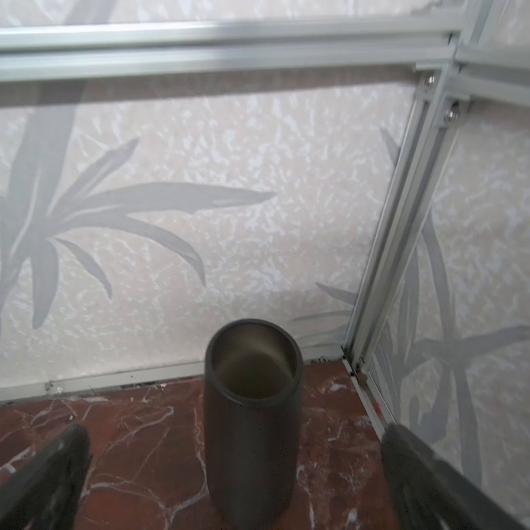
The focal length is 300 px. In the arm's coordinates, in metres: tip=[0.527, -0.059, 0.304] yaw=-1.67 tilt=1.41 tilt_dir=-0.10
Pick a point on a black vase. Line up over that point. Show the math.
Black vase: at (252, 363)
Spot straight below the gripper: below the image
Error right in the image ≈ 0.017 m
Error up in the image ≈ 0.110 m
Image right, in the arm's axes = (cos(yaw), sin(yaw)) = (cos(-1.67), sin(-1.67)) = (-0.099, -0.995)
Image up, in the arm's axes = (-sin(yaw), cos(yaw)) = (0.995, -0.099)
Move = error right · image right + error up · image up = 0.017 · (-0.099, -0.995) + 0.110 · (0.995, -0.099) = (0.108, -0.028) m
Target = tip + move = (0.527, -0.059) + (0.108, -0.028) = (0.635, -0.087) m
Distance to move = √(0.108² + (-0.028)²) = 0.112 m
Already lined up (within 0.02 m)? 0.112 ≥ 0.02, so no
